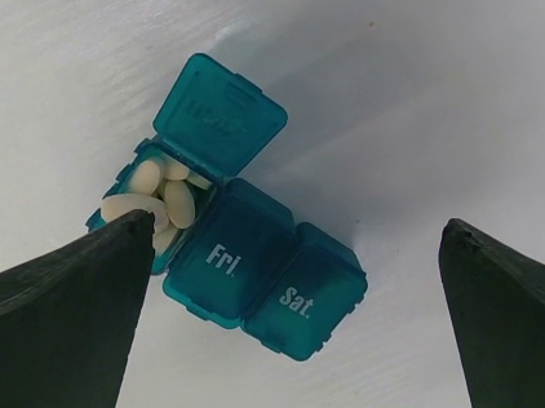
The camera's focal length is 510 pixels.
distance from camera to point column 21, row 189:
18 centimetres.
distance from camera to point column 191, row 217:
16 centimetres.
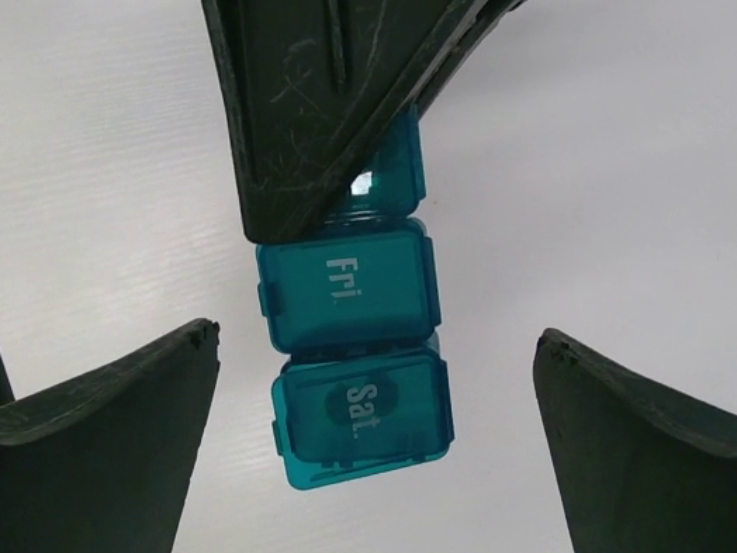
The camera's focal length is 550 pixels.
distance from camera to point column 310, row 290:
12 centimetres.
distance from camera to point column 176, row 237:
31 centimetres.
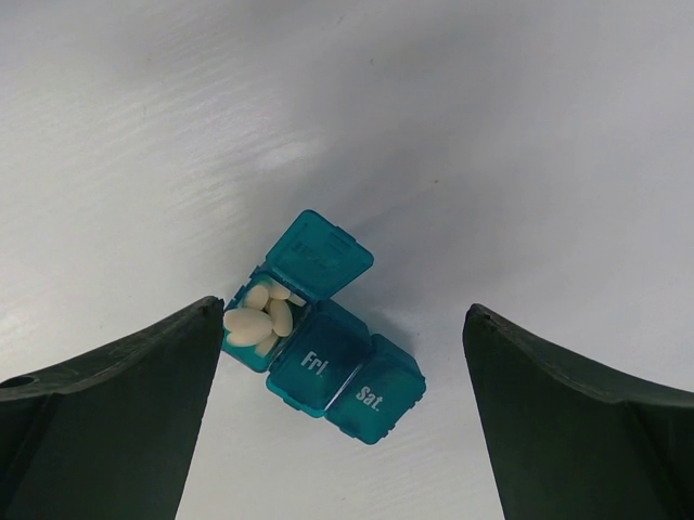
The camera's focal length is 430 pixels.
distance from camera to point column 268, row 216:
18 centimetres.
distance from camera to point column 53, row 424:
7 centimetres.
